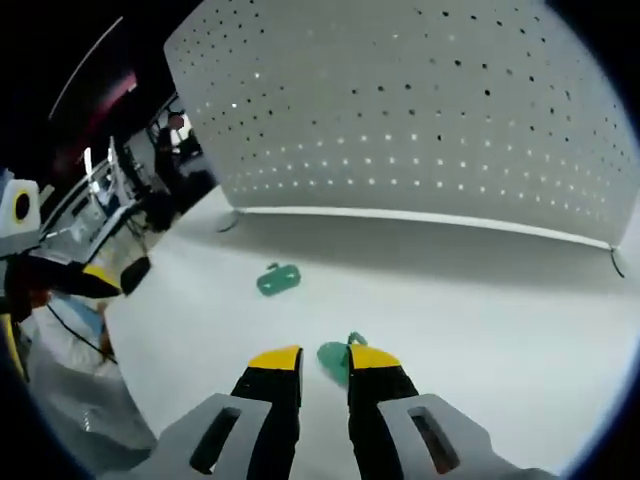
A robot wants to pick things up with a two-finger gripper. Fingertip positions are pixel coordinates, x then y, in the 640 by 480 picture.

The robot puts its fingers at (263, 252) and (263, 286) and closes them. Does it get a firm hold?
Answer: No

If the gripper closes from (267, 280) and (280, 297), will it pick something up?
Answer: Yes

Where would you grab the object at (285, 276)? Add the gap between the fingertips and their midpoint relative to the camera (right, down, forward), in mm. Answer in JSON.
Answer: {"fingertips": [[246, 302], [314, 261]], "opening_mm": 84, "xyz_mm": [-44, 36, 213]}

